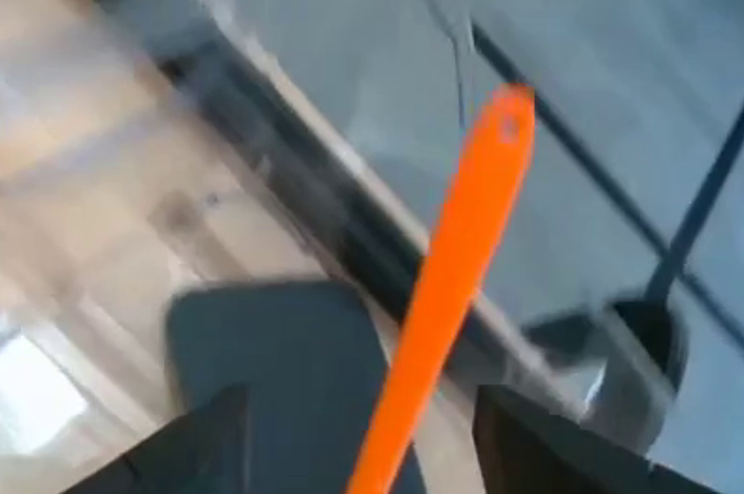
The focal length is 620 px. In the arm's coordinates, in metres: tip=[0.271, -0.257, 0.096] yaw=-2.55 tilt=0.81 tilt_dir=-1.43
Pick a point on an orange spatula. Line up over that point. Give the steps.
Orange spatula: at (431, 321)
Going straight down, the gripper lands at: (202, 462)
Offset right in the picture ≈ 0.041 m
Offset up in the picture ≈ 0.033 m
Picture right, in the arm's axes = (cos(yaw), sin(yaw)) = (cos(-2.55), sin(-2.55)) = (-0.830, -0.558)
Picture up, in the arm's axes = (-sin(yaw), cos(yaw)) = (0.558, -0.830)
Move = offset right * picture right + offset up * picture up = 0.041 * (-0.830, -0.558) + 0.033 * (0.558, -0.830) = (-0.016, -0.050) m
Goal = tip + move = (0.271, -0.257) + (-0.016, -0.050) = (0.255, -0.307) m
Distance to move = sqrt((-0.016)^2 + (-0.050)^2) = 0.052 m
Lined up to begin with (within 0.02 m)? 0.052 >= 0.02, so no
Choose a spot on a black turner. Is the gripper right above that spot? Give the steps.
Black turner: at (291, 387)
Going straight down, the gripper lands at: (202, 462)
Offset right in the picture ≈ 0.029 m
Offset up in the picture ≈ 0.027 m
Picture right, in the arm's axes = (cos(yaw), sin(yaw)) = (cos(-2.55), sin(-2.55)) = (-0.830, -0.558)
Picture up, in the arm's axes = (-sin(yaw), cos(yaw)) = (0.558, -0.830)
Move = offset right * picture right + offset up * picture up = 0.029 * (-0.830, -0.558) + 0.027 * (0.558, -0.830) = (-0.009, -0.039) m
Goal = tip + move = (0.271, -0.257) + (-0.009, -0.039) = (0.262, -0.296) m
Distance to move = sqrt((-0.009)^2 + (-0.039)^2) = 0.040 m
Lined up (within 0.02 m)? 0.040 >= 0.02, so no
